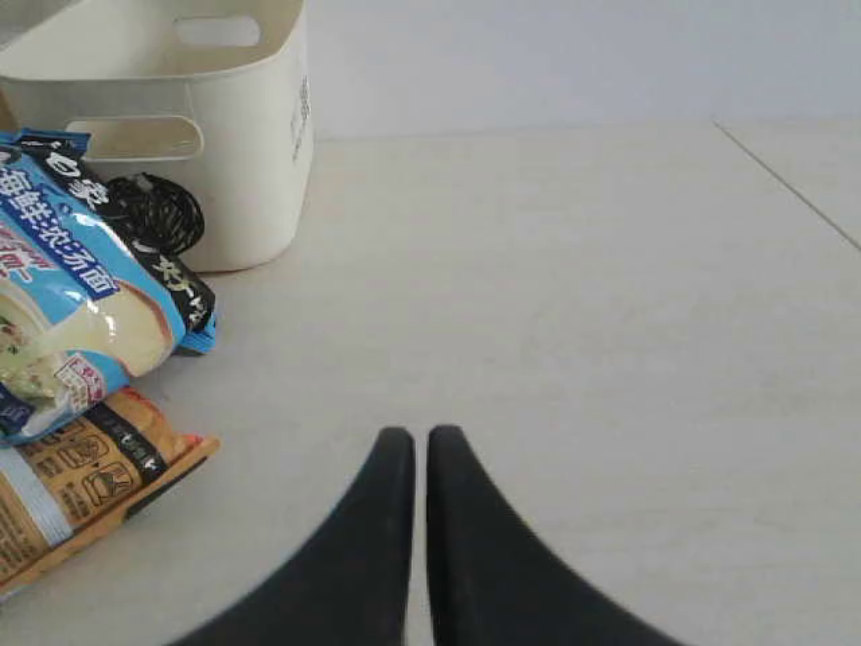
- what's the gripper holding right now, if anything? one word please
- nothing
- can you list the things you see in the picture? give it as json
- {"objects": ["white plastic bin", "blue and black food packet", "orange-brown food packet", "black stringy bundle", "light tabletop", "black gripper jaws"]}
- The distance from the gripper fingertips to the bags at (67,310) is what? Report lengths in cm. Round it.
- about 26 cm
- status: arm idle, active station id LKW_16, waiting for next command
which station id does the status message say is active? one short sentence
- the active station id is LKW_16.
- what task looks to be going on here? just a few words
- unclear, maybe packing or sorting food packets
